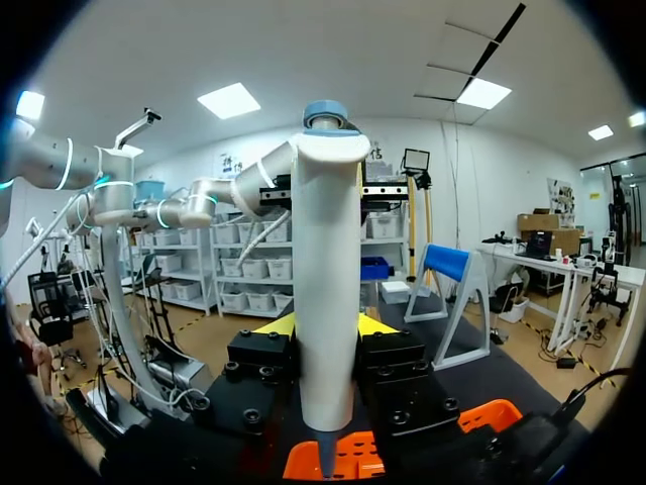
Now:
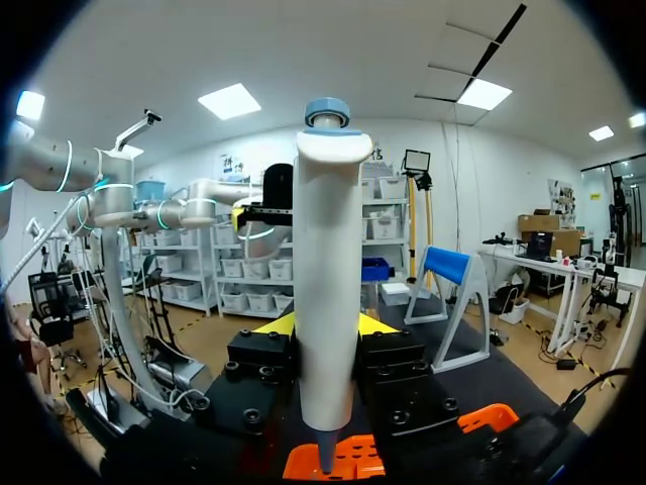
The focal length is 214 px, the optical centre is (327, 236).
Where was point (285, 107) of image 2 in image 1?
[284, 106]
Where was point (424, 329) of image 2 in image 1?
[424, 328]
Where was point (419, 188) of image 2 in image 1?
[418, 187]
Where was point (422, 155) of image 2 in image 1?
[421, 154]
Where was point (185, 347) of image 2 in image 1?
[185, 346]
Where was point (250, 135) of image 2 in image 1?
[250, 135]
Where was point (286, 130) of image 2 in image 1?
[285, 130]
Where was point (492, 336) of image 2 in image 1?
[492, 335]
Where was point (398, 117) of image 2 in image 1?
[397, 116]
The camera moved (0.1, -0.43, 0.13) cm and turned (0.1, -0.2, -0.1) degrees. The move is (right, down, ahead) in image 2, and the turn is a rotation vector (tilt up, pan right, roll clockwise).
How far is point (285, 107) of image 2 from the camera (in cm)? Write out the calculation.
Match in image 1: (284, 106)
Lens distortion: too large to triangulate
Estimated depth ≈ 229.5 cm
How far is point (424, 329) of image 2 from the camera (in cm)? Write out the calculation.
Match in image 1: (424, 328)
Lens distortion: too large to triangulate
Estimated depth ≈ 59.2 cm
